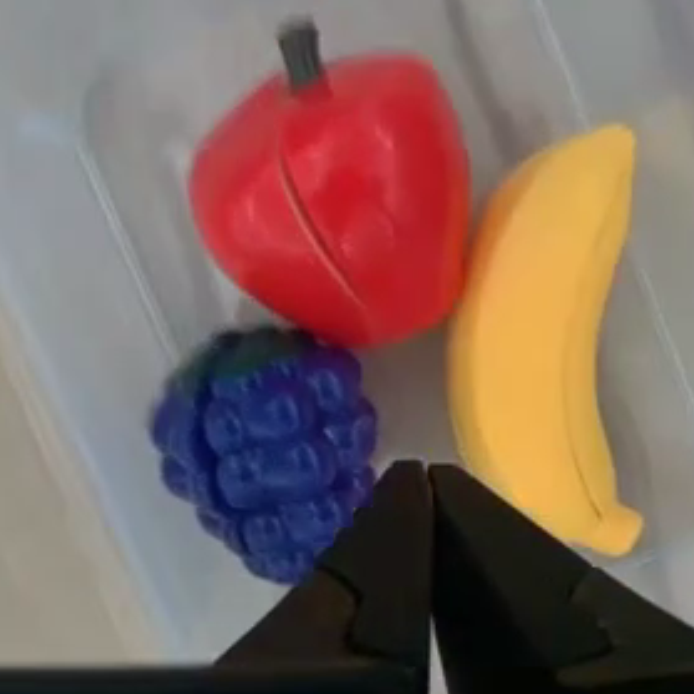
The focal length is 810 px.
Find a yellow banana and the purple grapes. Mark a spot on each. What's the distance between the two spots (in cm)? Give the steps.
Yellow banana: at (541, 344), depth ≈ 17.5 cm
Purple grapes: at (269, 444), depth ≈ 16.7 cm
Difference in the image plane ≈ 6.1 cm
Depth difference = 17.5 - 16.7 = 0.8 cm
Straight-line distance = sqrt(difference in the image plane^2 + depth difference^2) = sqrt(6.1^2 + 0.8^2) = 6.2 cm
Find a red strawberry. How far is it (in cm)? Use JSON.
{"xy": [329, 197], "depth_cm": 15.4}
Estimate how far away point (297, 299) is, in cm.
16.4
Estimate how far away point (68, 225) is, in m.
0.21
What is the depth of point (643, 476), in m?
0.21
